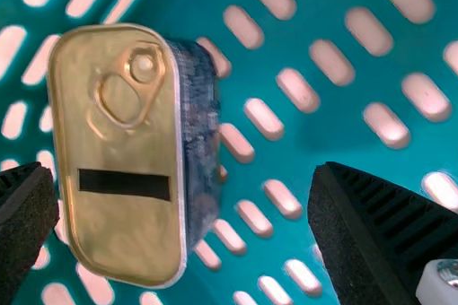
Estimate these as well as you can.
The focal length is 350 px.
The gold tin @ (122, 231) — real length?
approximately 10.1cm

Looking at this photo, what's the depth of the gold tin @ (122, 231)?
approximately 14.2cm

